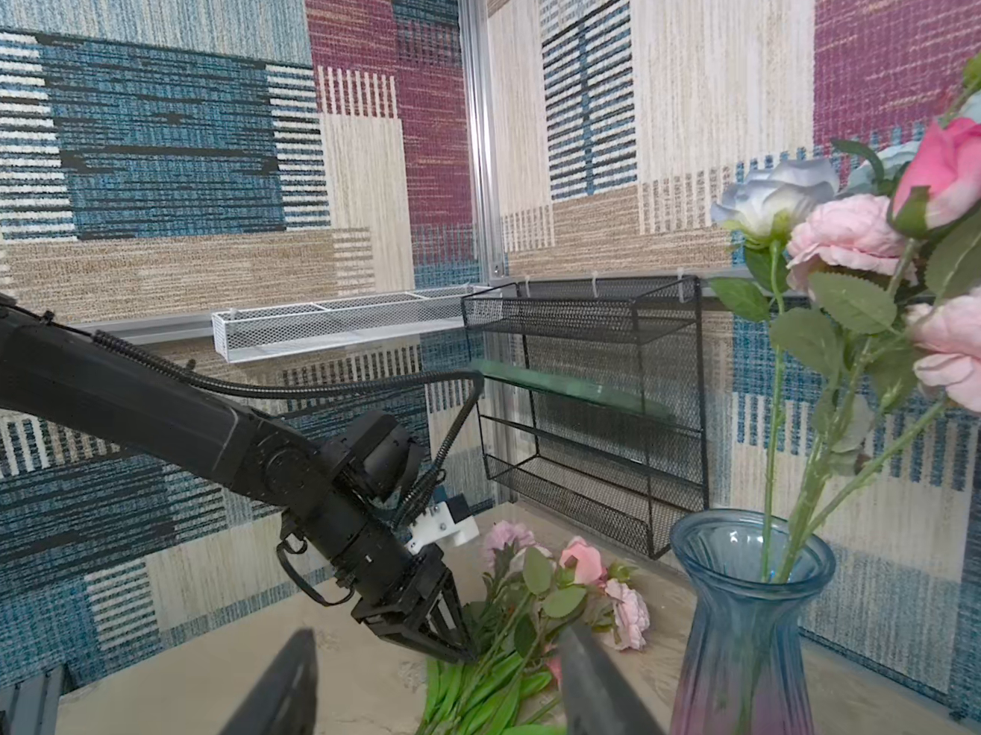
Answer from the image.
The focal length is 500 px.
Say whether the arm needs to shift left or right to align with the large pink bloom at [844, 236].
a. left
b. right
b
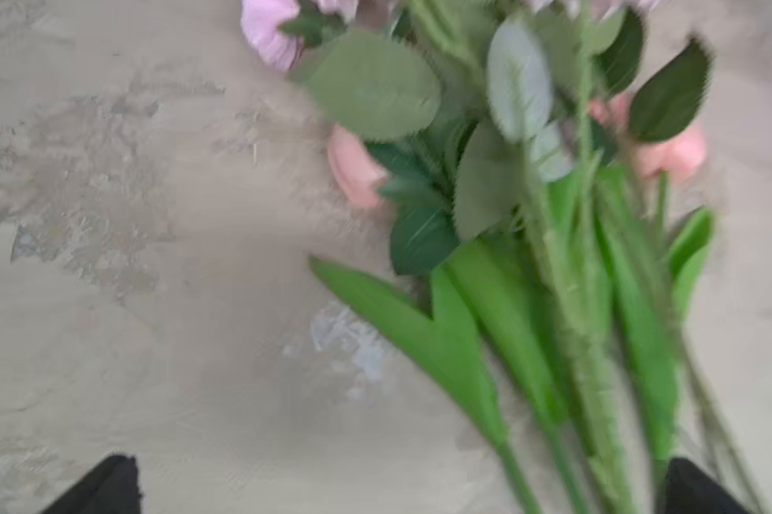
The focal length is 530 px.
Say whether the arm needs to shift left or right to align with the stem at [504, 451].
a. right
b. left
a
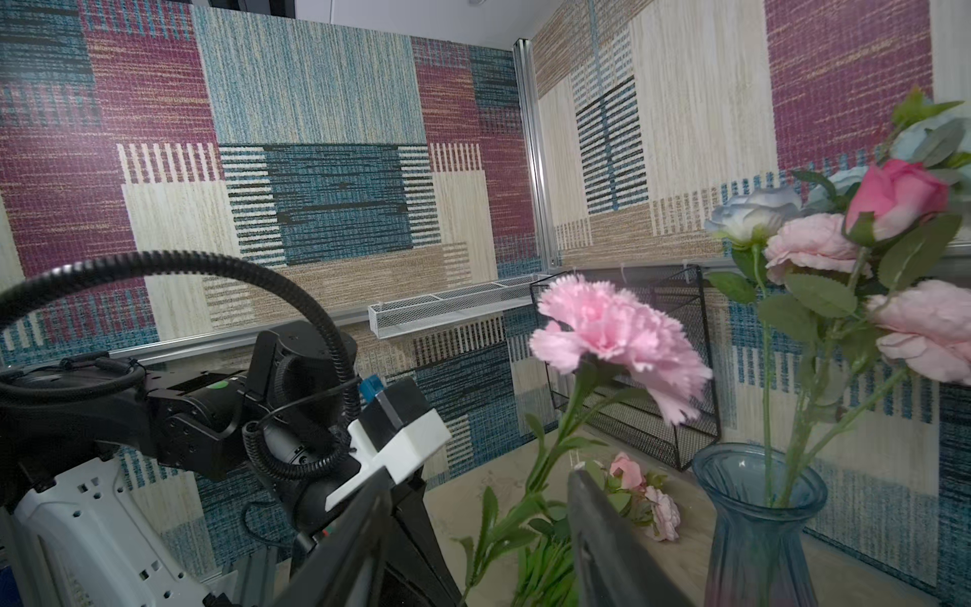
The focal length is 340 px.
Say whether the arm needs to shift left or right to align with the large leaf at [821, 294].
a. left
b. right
b
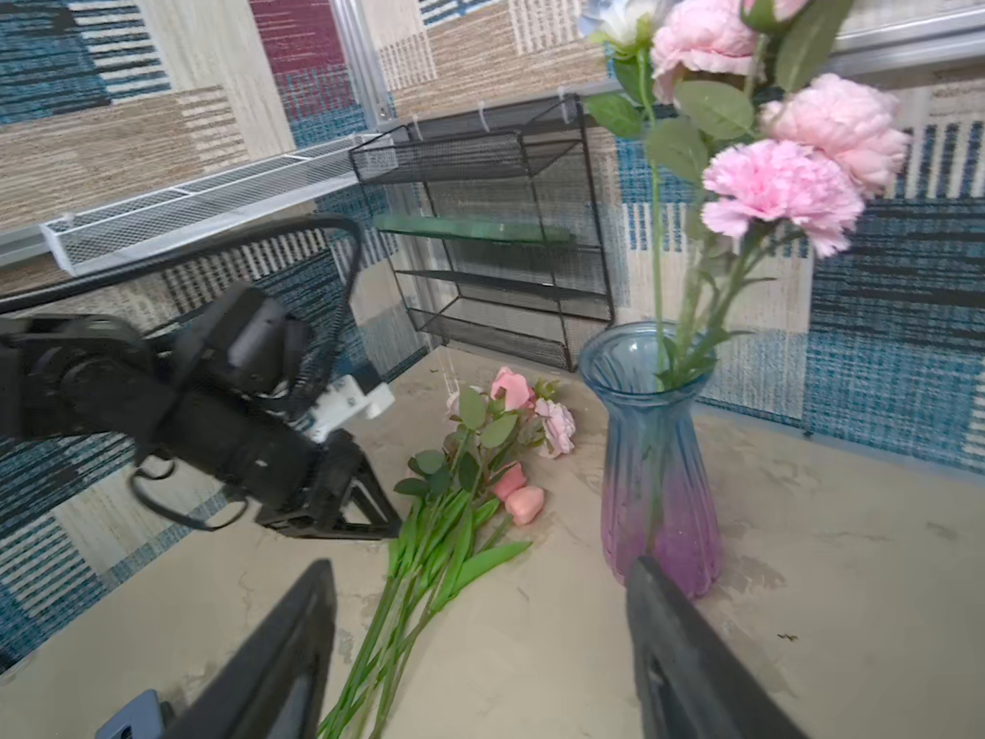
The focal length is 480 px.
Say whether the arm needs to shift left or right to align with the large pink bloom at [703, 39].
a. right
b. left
a
